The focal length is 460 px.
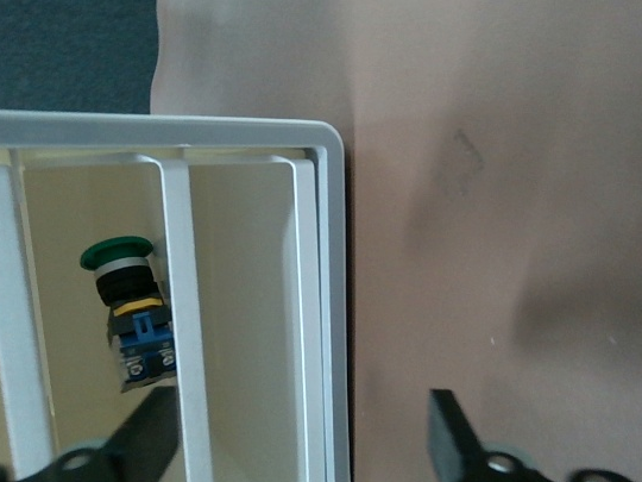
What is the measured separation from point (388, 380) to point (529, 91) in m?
0.151

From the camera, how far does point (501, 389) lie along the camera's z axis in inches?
6.92

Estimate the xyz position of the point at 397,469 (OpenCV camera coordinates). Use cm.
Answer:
(3.9, 11.7, 23.4)

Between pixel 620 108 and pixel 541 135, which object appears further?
pixel 541 135

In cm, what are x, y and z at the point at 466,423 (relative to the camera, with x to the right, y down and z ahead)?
(4.1, 5.1, 12.8)

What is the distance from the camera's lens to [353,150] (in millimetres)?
244

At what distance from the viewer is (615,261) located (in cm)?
13.6

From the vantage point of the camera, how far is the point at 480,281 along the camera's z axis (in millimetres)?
180

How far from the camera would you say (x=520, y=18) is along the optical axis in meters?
0.156

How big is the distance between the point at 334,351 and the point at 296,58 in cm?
17.8

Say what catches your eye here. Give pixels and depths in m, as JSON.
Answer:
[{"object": "green-capped button", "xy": [127, 308], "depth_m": 0.240}]

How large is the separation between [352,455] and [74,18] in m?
0.852

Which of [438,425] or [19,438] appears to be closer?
[438,425]

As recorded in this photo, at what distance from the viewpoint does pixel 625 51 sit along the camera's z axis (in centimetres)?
12.9

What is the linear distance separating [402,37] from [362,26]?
0.033 metres

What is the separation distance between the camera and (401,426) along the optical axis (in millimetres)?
229

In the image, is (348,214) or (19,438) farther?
(348,214)

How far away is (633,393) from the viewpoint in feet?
0.442
